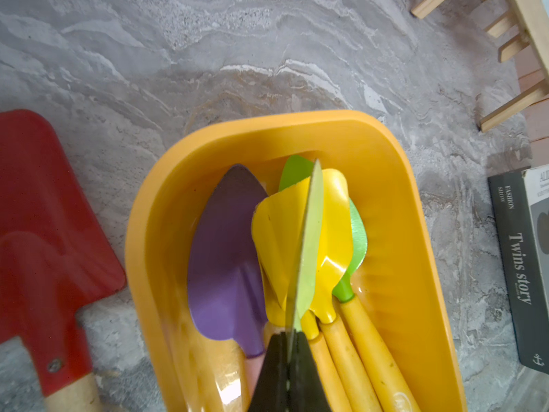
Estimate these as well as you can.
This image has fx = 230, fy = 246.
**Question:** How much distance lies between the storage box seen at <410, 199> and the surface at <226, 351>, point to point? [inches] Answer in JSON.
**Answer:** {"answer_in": 6.0}

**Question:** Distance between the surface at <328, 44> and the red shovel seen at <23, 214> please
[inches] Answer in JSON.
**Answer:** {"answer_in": 9.4}

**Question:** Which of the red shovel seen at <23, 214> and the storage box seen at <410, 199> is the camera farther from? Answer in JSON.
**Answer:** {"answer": "storage box"}

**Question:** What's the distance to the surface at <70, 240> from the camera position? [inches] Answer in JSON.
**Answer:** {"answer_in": 4.7}

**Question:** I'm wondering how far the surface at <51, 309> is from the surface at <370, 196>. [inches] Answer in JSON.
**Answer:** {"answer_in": 7.8}

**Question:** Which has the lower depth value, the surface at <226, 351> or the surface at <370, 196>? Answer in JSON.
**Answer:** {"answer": "surface at <226, 351>"}

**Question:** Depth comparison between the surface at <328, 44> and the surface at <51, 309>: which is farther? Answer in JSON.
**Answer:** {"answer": "surface at <328, 44>"}

